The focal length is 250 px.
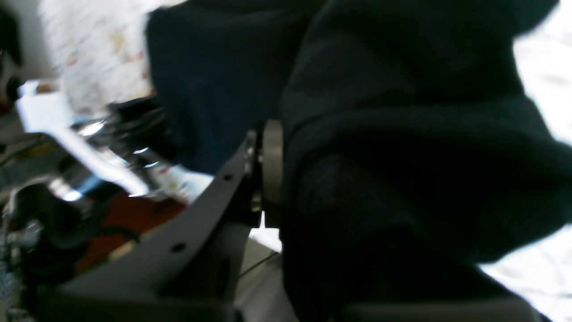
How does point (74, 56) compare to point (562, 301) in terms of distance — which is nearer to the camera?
point (562, 301)

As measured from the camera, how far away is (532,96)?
132mm

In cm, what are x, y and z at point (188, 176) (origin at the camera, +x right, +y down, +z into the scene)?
(-13.1, 2.0, 32.9)

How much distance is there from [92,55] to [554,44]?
49.7cm

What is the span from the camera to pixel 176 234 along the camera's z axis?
0.205 ft

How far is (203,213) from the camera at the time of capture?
7.0cm

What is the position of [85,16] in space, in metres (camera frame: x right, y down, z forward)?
(-0.279, -0.201, 0.335)

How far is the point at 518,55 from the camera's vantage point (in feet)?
0.413

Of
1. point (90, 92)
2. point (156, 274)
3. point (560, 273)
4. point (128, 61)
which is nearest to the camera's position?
point (156, 274)

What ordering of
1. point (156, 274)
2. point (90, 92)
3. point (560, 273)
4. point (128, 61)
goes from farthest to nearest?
1. point (90, 92)
2. point (128, 61)
3. point (560, 273)
4. point (156, 274)

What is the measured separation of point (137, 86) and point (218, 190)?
0.329 m

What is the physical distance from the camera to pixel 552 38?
12.1 centimetres

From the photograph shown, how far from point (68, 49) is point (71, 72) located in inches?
1.51

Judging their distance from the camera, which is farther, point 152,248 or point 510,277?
point 510,277

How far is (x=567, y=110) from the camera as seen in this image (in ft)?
0.417

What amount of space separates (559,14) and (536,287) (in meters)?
0.169

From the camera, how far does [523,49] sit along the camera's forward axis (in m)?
0.125

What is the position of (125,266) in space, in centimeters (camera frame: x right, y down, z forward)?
(-3.5, 2.3, 5.2)

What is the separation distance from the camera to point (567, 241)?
0.479ft

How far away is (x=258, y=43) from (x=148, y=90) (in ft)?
0.705

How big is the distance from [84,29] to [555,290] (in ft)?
1.891

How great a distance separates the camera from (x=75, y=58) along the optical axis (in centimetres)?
39.1
